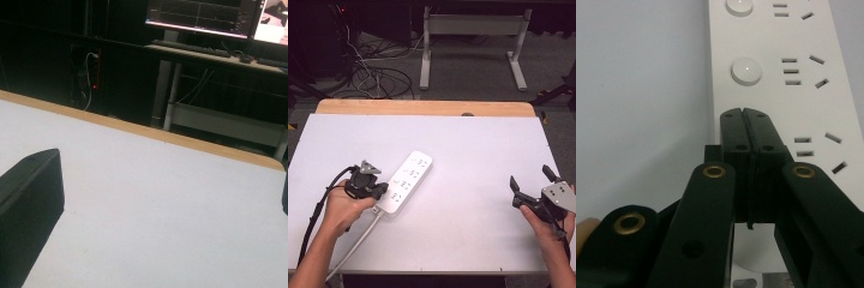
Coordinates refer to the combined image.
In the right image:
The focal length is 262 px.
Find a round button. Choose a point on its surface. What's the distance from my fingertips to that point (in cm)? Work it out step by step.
Where the fingertips would meet: at (746, 148), depth: about 11.2 cm
Round button: at (745, 71), depth: about 12.6 cm
Forward = object depth - fingertip depth = 12.6 - 11.2 = 1.4 cm
Right of the fingertips: about 0.1 cm
Down from the fingertips: about -3.7 cm
Straight-line distance = sqrt(forward^2 + right^2 + down^2) = sqrt(1.4^2 + 0.1^2 + (-3.7)^2) = 4.0 cm
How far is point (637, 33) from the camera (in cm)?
17.1
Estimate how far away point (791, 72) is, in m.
0.135
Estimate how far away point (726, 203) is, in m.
0.064
